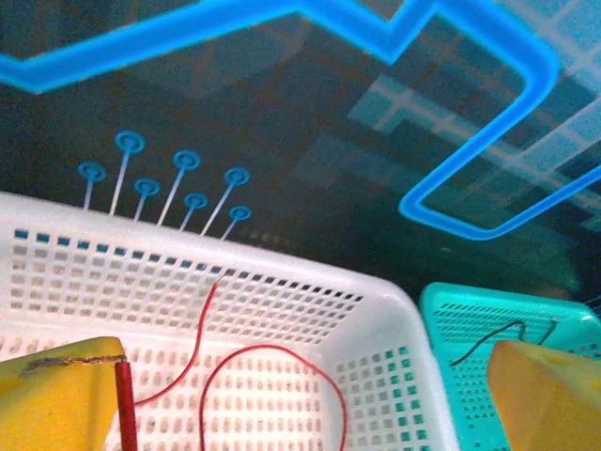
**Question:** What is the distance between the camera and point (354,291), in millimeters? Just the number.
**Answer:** 301

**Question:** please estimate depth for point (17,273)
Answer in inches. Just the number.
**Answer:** 8.8

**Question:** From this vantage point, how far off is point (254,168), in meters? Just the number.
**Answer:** 0.261

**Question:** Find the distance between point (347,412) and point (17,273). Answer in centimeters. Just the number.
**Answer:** 27.3

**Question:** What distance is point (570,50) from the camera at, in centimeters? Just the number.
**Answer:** 20.0

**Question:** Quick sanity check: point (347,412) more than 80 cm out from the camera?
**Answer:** Nope.

